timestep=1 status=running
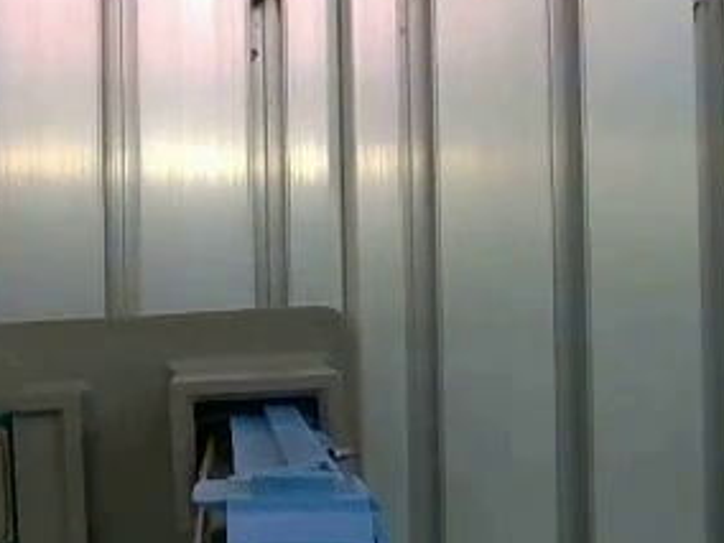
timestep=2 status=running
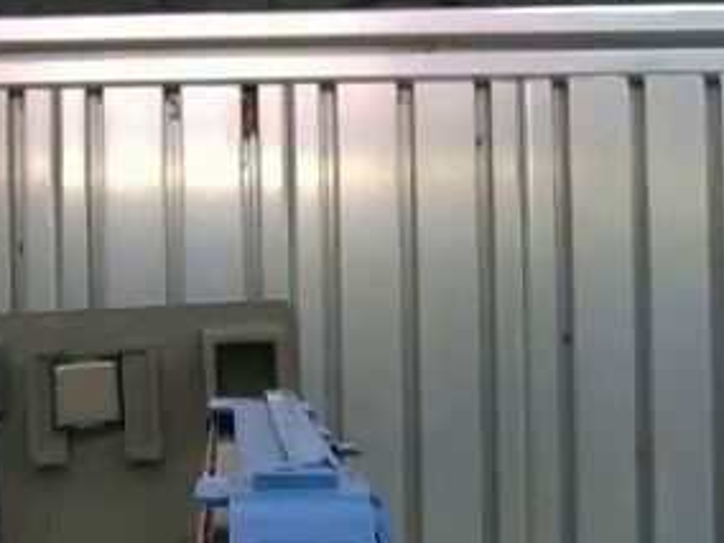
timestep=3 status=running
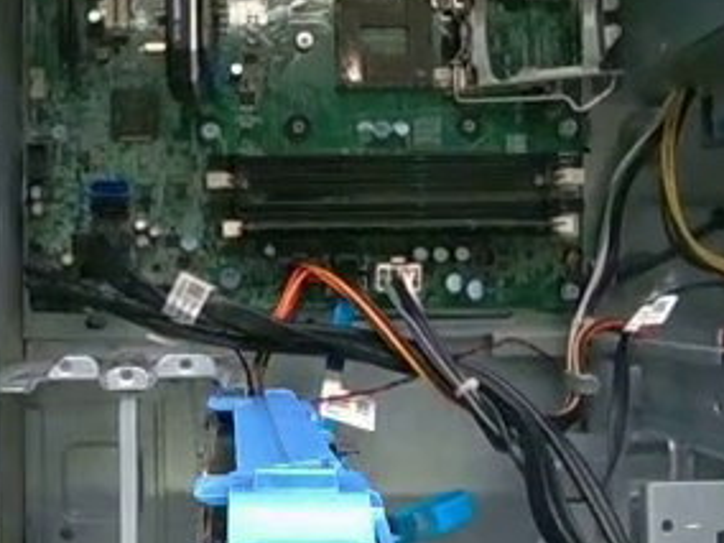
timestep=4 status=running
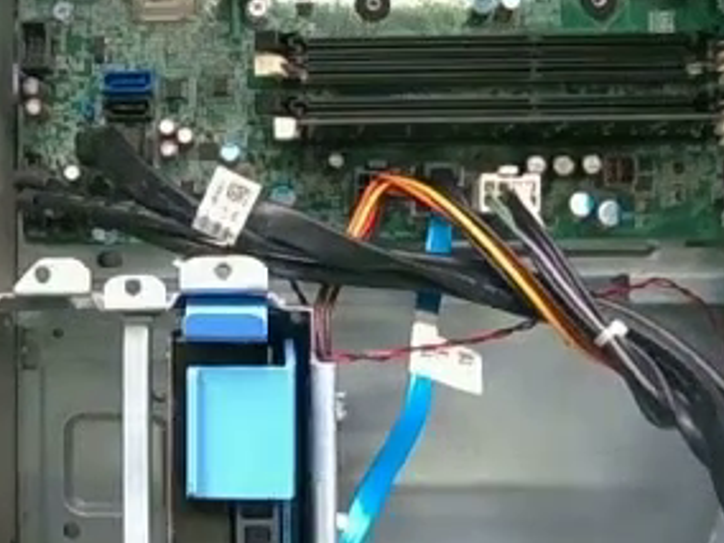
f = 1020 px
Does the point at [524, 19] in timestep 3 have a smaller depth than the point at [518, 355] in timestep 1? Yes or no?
No.
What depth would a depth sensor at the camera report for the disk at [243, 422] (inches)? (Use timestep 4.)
Approx. 7.8 inches.
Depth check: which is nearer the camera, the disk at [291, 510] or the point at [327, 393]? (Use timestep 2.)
The disk at [291, 510].
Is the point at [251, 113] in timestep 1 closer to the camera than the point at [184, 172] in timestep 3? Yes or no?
Yes.
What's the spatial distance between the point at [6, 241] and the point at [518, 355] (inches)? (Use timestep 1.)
Approx. 5.5 inches.
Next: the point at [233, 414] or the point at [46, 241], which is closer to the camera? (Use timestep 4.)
The point at [233, 414].
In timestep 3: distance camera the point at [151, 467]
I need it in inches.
Approx. 17.5 inches.
